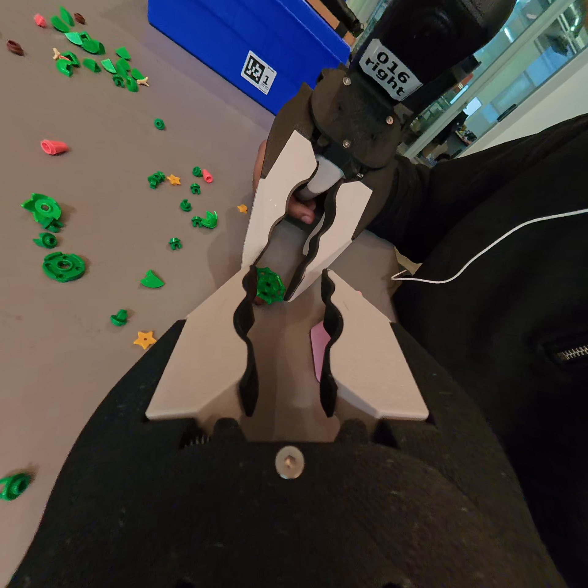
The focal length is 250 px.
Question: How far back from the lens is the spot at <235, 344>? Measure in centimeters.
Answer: 8.3cm

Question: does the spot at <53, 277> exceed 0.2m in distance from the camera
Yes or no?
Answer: no

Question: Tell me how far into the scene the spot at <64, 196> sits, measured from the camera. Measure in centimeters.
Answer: 14.7cm

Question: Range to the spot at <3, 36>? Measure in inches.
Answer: 7.0in

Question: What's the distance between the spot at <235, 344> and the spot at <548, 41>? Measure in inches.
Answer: 217.5in

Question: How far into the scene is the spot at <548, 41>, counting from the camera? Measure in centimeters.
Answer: 314.5cm

